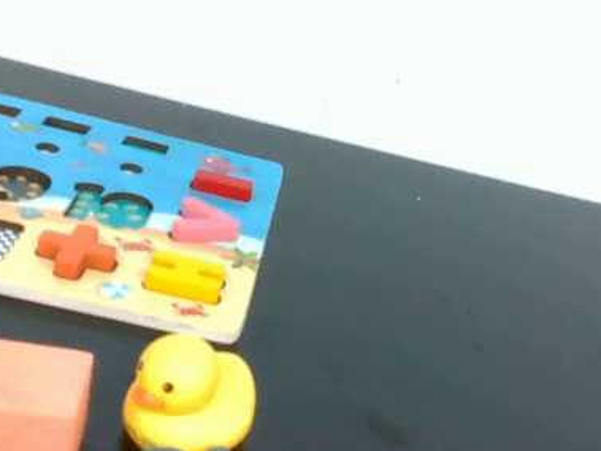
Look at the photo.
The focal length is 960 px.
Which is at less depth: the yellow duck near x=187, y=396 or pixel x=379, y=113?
yellow duck near x=187, y=396
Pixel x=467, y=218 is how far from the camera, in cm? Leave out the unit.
51.4
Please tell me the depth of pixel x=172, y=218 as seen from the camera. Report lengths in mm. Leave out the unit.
434
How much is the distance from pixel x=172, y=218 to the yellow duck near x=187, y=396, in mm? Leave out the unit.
139
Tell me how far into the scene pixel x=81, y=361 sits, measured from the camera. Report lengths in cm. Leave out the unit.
30.9
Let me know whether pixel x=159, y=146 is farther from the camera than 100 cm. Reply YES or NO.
NO
